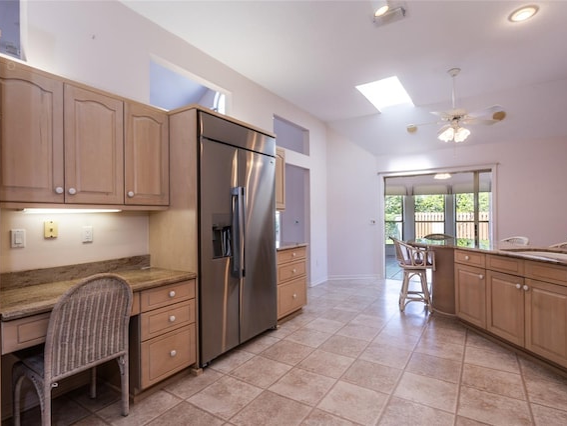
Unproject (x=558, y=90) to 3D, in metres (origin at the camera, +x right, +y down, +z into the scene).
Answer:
(3.69, -1.64, 3.91)

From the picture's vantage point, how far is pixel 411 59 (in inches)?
134

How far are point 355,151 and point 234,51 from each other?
3.26 metres

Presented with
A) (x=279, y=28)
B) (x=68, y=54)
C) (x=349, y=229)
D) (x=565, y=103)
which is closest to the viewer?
(x=68, y=54)

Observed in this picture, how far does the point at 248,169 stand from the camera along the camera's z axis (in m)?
2.88

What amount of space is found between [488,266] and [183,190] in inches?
115

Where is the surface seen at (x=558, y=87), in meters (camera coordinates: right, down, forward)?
(3.67, -1.67, 3.88)

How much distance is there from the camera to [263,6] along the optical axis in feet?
8.46

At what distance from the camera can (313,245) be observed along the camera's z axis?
213 inches

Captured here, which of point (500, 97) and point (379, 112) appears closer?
point (500, 97)

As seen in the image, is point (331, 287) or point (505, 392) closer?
point (505, 392)

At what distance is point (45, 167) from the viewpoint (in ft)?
6.10

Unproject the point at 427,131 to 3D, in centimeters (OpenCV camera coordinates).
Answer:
(248, -140, 508)

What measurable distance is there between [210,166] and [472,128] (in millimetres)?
4443

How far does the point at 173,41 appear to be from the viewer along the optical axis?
3023mm

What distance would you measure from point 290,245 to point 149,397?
2.09m

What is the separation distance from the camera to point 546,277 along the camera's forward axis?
226cm

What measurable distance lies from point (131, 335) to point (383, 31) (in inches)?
134

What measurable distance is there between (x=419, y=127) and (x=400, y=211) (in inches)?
178

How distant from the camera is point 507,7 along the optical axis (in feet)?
8.23

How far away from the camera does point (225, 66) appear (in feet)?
11.9

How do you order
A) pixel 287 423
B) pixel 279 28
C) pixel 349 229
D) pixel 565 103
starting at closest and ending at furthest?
pixel 287 423 < pixel 279 28 < pixel 565 103 < pixel 349 229

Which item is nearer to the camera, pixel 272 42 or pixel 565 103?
pixel 272 42
